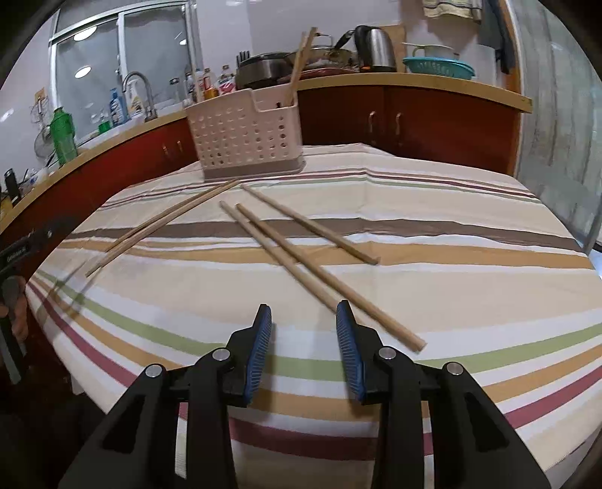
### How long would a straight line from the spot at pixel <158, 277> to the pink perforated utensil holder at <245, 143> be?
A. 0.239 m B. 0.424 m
A.

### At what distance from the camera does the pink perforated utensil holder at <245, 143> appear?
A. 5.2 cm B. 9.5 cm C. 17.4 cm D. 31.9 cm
D.

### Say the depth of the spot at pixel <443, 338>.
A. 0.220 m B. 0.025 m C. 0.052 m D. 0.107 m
D.

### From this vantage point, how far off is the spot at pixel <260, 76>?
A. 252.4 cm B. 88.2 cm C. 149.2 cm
B.

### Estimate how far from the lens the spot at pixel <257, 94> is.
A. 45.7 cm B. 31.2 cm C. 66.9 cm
B.

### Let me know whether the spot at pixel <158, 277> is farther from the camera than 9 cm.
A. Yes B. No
A.

